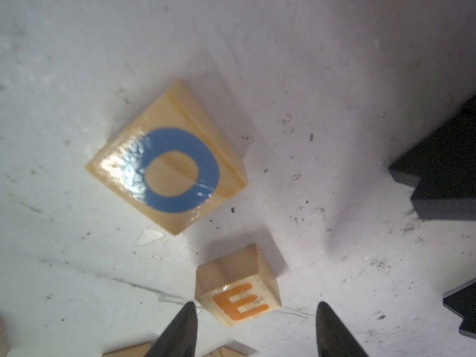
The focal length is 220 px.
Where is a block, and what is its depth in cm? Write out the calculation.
Location: (170, 165)
Opposite edges: (132, 122), (211, 210)
Apparent size = √((211 - 132)² + (210 - 122)²) = 118 px
Actual size ≈ 2.9 cm
Distance = focal length × actual size / apparent size = 220 × 2.9 / 118 = 5.4 cm
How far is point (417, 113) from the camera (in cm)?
7.4
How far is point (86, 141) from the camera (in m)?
0.06
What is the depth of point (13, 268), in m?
0.08
